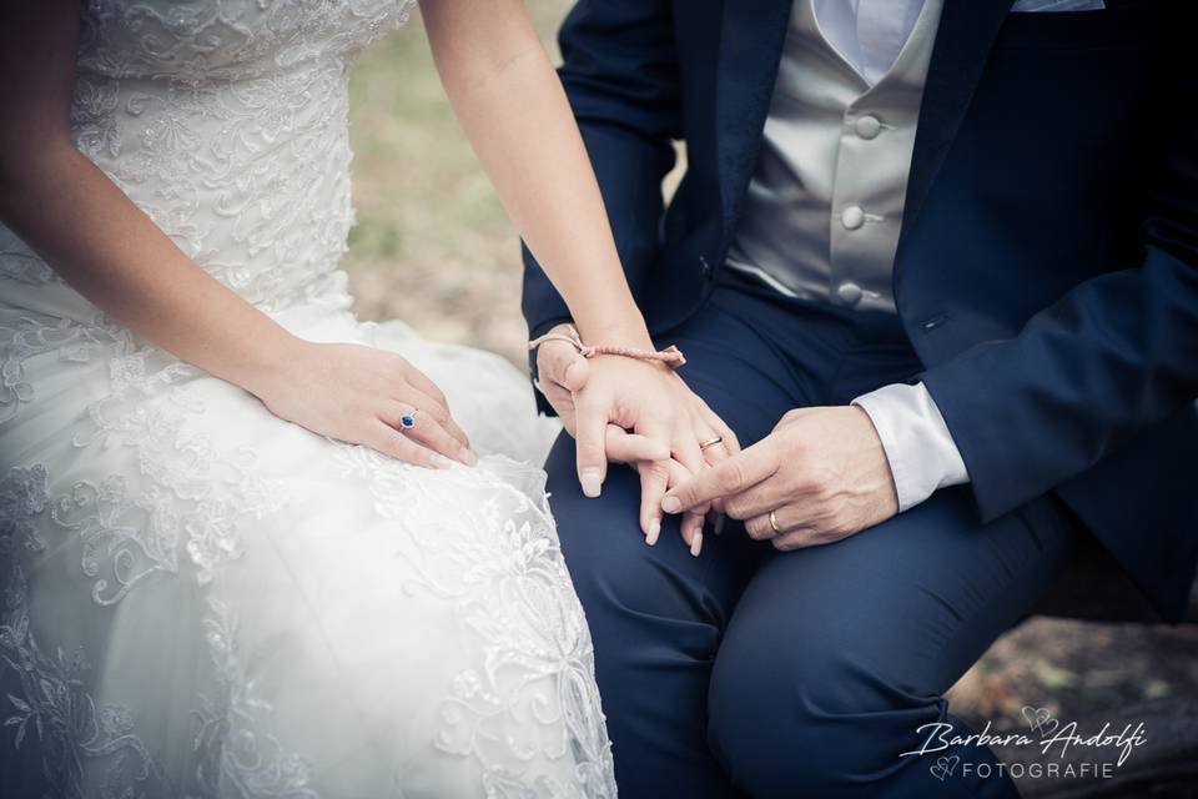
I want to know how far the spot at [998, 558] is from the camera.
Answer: In this image, the depth of the spot at [998, 558] is roughly 108.5 centimetres.
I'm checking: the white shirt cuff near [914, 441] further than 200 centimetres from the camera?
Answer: No
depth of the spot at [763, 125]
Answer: The estimated depth of the spot at [763, 125] from the camera is 114.5 centimetres.
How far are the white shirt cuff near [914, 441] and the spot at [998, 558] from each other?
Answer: In the real scene, the white shirt cuff near [914, 441] and the spot at [998, 558] are separated by 11.2 centimetres, point to point.
